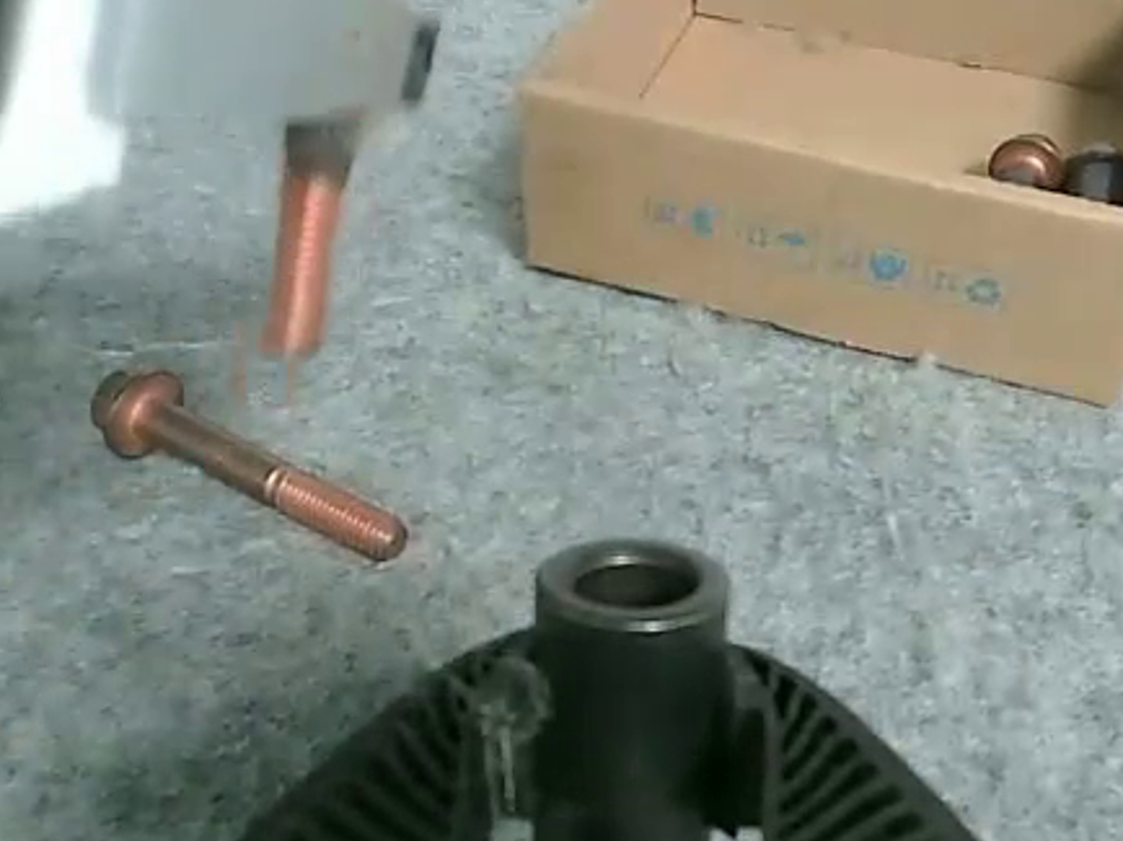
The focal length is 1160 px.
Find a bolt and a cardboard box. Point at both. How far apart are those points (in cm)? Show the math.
Bolt: pixel (138, 412), depth ≈ 24.8 cm
Cardboard box: pixel (800, 172), depth ≈ 25.5 cm
Difference in the image plane ≈ 15.1 cm
Depth difference = 25.5 − 24.8 = 0.7 cm
Distance = √(difference in the image plane² + depth difference²) = √(15.1² + 0.7²) = 15.1 cm
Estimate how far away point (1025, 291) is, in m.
0.26
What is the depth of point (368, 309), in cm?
29.1
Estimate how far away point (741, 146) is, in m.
0.26
